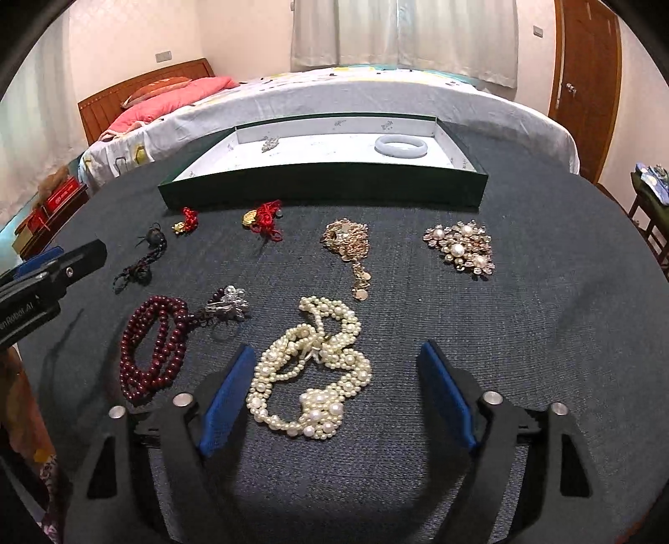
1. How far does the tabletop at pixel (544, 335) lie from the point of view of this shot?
Roughly 115 millimeters.
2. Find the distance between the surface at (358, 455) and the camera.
Roughly 89 millimeters.
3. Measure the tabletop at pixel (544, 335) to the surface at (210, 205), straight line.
Roughly 300 millimeters.
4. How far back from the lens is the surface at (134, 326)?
Roughly 130 millimeters.
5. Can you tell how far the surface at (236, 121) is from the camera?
Roughly 558 millimeters.
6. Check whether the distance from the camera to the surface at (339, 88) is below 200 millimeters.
Nope.
